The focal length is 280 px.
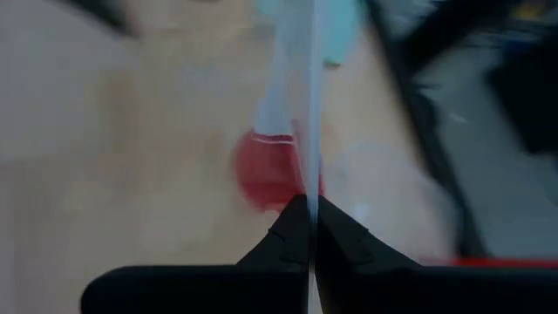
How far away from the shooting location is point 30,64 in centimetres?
28.7

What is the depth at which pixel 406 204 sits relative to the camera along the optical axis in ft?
1.229

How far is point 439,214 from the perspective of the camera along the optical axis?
0.387m

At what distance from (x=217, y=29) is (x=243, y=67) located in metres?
0.063

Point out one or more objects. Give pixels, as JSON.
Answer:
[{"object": "bandage", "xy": [264, 167]}]

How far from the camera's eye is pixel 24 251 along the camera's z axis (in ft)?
0.793

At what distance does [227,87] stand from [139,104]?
0.102 m

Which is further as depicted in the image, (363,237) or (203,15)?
(203,15)

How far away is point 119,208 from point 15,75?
6.68 inches

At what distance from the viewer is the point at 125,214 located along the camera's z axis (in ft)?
0.897

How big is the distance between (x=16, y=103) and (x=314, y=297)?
1.171 feet

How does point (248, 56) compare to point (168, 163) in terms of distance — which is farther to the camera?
point (248, 56)

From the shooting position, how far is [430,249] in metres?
0.365

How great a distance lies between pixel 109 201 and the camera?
272mm

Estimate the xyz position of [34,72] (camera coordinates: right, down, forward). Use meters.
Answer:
(-0.251, -0.087, 0.286)

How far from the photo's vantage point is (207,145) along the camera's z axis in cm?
31.8

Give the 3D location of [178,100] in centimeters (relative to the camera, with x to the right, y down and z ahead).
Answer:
(-11.7, -6.5, 32.3)

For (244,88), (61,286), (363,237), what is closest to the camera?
(363,237)
